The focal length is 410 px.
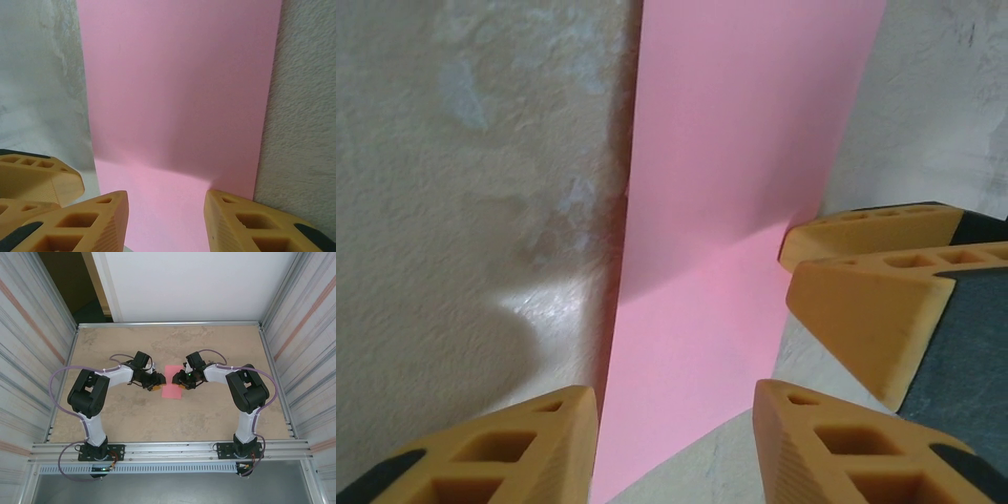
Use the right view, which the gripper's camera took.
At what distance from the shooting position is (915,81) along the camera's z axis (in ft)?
0.61

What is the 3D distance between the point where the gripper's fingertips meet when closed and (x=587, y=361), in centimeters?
2.7

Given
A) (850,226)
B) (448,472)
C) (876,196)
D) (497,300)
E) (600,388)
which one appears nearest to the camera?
(448,472)

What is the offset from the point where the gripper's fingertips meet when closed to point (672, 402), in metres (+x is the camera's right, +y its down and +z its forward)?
(0.001, 0.019, 0.048)

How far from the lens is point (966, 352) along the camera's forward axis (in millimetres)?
93

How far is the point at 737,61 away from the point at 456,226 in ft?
0.26

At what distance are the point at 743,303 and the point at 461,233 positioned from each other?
10.3 cm

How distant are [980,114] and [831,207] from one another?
18.4 centimetres

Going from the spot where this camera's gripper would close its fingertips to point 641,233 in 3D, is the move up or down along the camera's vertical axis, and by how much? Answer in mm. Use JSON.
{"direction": "up", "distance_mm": 38}

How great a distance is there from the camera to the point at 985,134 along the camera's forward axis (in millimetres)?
294

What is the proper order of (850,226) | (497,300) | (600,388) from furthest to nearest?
(850,226), (600,388), (497,300)

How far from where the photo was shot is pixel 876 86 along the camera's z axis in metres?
0.16

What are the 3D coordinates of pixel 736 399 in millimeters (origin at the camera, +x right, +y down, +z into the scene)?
(29, 64, 172)

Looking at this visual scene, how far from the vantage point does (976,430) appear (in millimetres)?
97

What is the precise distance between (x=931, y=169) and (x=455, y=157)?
262 mm

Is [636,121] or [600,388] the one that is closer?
[636,121]

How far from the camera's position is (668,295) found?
12.2cm

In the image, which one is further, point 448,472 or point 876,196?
point 876,196

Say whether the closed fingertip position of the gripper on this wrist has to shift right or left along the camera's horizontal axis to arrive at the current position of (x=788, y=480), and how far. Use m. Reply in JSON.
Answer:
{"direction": "right", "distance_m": 0.019}

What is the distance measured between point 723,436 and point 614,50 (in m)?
0.16

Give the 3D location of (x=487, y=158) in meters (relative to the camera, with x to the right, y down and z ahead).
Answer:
(-0.033, -0.017, 0.075)

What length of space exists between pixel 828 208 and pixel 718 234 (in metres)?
0.07

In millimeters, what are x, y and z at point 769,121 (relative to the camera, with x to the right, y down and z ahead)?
(31, -39, 125)

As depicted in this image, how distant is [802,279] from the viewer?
0.386 feet

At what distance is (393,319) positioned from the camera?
0.07 m

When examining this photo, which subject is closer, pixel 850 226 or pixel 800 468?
pixel 800 468

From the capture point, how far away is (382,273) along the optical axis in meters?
0.07
